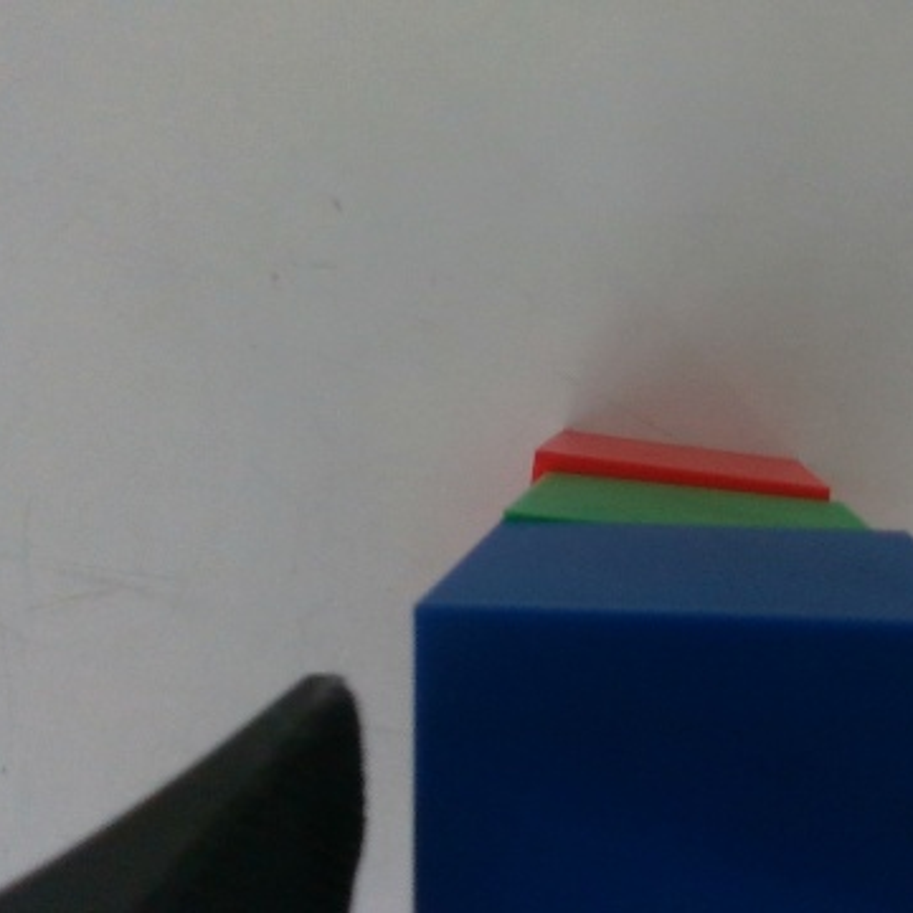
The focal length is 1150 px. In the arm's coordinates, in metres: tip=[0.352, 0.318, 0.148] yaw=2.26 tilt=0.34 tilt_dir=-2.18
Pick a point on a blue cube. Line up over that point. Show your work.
Blue cube: pixel (716, 736)
Where the gripper would land: (685, 759)
Gap right in the image ≈ 0.004 m
Gap up in the image ≈ 0.008 m
Image right, in the arm's axes = (cos(yaw), sin(yaw)) = (cos(2.26), sin(2.26)) = (-0.636, 0.772)
Image up, in the arm's axes = (-sin(yaw), cos(yaw)) = (-0.772, -0.636)
Move = gap right * image right + gap up * image up = 0.004 * (-0.636, 0.772) + 0.008 * (-0.772, -0.636) = (-0.009, -0.002) m
Goal = tip + move = (0.352, 0.318) + (-0.009, -0.002) = (0.343, 0.316) m
Distance to move = sqrt((-0.009)^2 + (-0.002)^2) = 0.009 m
Lined up before the move (within 0.02 m)? 0.009 < 0.02, so yes
